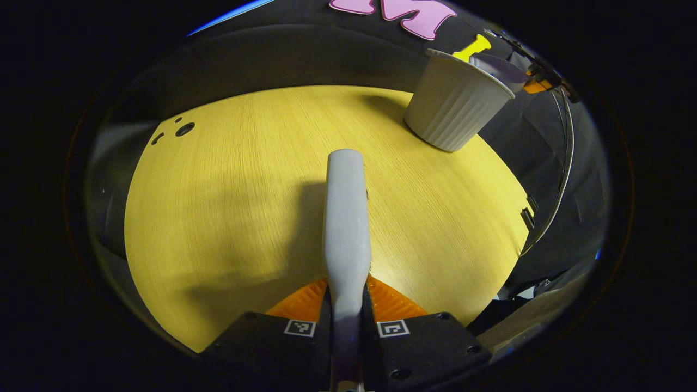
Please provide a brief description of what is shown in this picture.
A gripper with orange fingers holds a smooth grey, handle-like object above a yellow wood-grain table, with a pale ribbed bin near the far edge and dark surroundings.
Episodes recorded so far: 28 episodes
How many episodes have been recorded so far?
28 episodes
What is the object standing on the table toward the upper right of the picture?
It is a pale, ribbed bin.
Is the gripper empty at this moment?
No, it is not.
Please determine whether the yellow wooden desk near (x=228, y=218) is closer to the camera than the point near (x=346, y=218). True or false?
false
